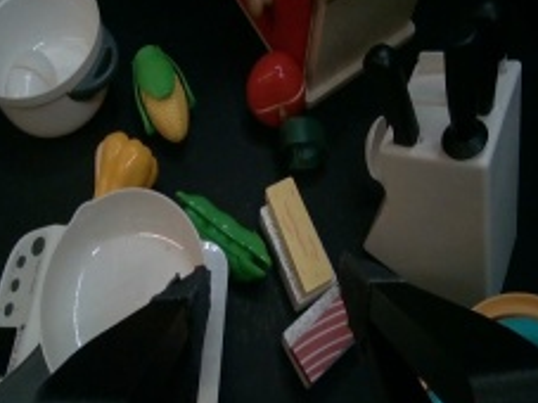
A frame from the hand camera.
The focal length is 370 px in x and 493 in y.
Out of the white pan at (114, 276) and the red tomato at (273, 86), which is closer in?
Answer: The white pan
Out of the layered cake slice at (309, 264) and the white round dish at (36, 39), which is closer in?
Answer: The layered cake slice
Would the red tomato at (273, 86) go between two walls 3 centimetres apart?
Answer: Nope
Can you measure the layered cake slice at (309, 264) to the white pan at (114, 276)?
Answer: 5.7 inches
